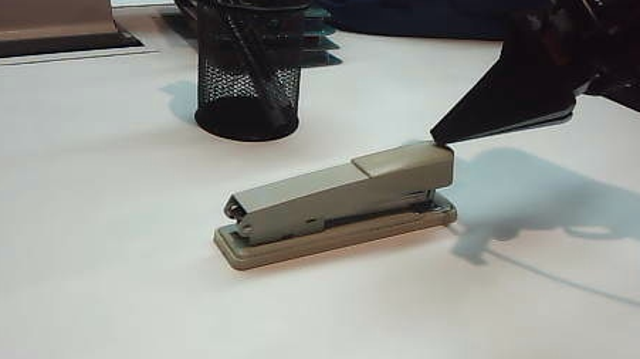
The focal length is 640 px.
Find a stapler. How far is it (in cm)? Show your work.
Pixel: (378, 196)
Endpoints: (216, 232), (451, 179)
Size in pixels = sqrt((451 - 216)^2 + (232 - 179)^2) = 241 px
Physical size ≈ 14.6 cm
Depth = focal length * physical size / size in pixels = 640 * 14.6 / 241 = 38.8 cm
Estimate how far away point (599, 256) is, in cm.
40.2
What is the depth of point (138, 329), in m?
0.307
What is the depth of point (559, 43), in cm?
34.5
